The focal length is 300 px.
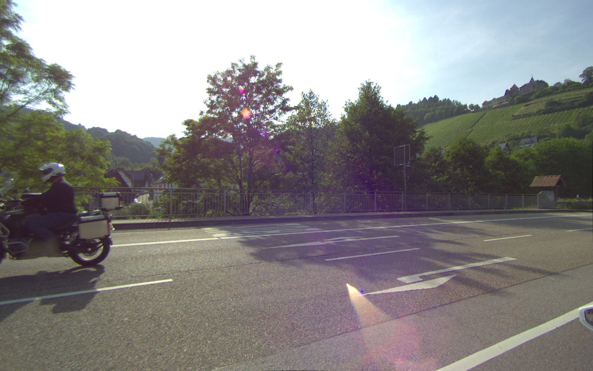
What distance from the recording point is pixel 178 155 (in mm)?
19752

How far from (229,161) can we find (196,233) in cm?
1206

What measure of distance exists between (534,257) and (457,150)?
46414 mm

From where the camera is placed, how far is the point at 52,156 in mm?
14059

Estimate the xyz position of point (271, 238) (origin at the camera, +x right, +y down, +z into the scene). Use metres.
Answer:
(-0.75, 1.37, 8.49)

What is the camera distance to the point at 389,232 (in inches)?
398

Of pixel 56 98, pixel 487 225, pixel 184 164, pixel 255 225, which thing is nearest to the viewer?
pixel 255 225

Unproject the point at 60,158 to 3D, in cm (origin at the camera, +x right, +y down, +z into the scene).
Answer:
(-1051, -124, 1338)

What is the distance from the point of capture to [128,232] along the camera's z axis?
18.7 ft

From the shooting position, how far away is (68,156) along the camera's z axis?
13440mm

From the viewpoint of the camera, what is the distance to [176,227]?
5.96 meters

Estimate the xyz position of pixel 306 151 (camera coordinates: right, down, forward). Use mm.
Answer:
(603, -2868, 24779)

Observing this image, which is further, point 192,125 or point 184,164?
point 184,164

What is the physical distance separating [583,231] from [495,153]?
5245 centimetres

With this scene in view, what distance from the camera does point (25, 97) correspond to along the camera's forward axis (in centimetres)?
1556

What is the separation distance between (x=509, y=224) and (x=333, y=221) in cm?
760

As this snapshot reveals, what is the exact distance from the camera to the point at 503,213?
19.1m

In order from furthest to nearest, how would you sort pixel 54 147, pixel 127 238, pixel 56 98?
pixel 56 98 → pixel 54 147 → pixel 127 238

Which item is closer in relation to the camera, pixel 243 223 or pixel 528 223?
pixel 243 223

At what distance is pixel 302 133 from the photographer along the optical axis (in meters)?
23.6

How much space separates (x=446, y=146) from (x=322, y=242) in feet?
161

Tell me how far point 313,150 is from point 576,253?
17925 millimetres

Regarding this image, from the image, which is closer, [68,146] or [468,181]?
[68,146]
